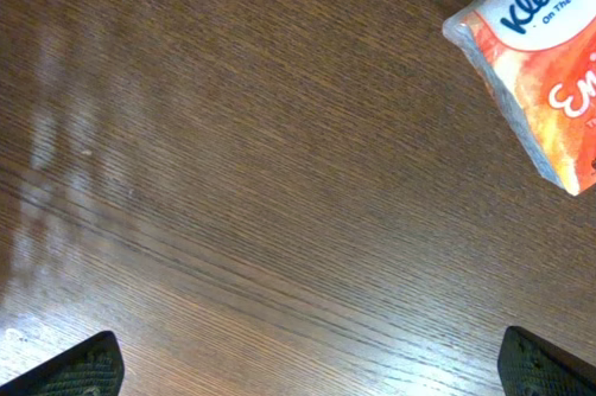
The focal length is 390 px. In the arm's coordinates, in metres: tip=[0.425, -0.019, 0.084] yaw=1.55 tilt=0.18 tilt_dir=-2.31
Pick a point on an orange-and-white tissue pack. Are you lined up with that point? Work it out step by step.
Orange-and-white tissue pack: pixel (582, 63)
Spot straight below the gripper: (338, 223)
Offset right in the picture ≈ 0.075 m
Offset up in the picture ≈ 0.070 m
Picture right, in the arm's axes = (cos(yaw), sin(yaw)) = (cos(1.55), sin(1.55)) = (0.021, 1.000)
Picture up, in the arm's axes = (-sin(yaw), cos(yaw)) = (-1.000, 0.021)
Move = offset right * picture right + offset up * picture up = 0.075 * (0.021, 1.000) + 0.070 * (-1.000, 0.021) = (-0.068, 0.076) m
Goal = tip + move = (0.425, -0.019) + (-0.068, 0.076) = (0.357, 0.057) m
Distance to move = sqrt((-0.068)^2 + 0.076^2) = 0.102 m
Lined up (within 0.02 m)? 0.102 >= 0.02, so no
